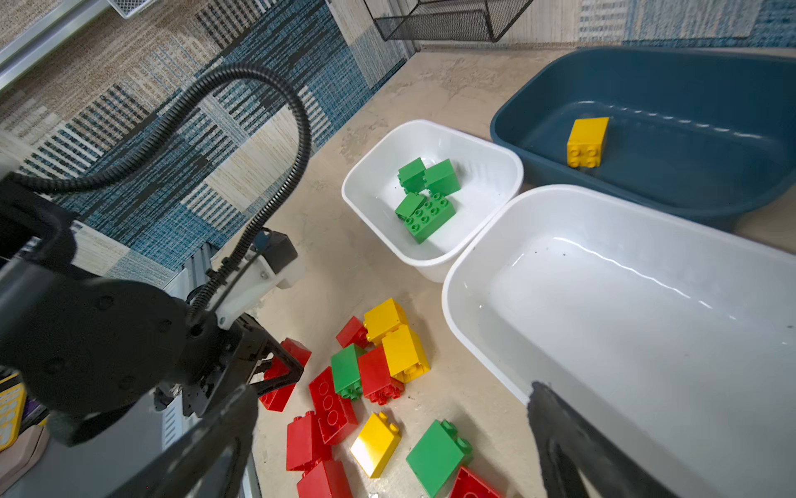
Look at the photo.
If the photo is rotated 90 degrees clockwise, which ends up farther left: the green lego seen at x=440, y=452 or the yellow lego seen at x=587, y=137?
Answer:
The green lego
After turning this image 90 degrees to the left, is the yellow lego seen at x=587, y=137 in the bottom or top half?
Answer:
Top
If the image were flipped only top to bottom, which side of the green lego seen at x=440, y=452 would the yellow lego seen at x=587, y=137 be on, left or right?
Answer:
Right
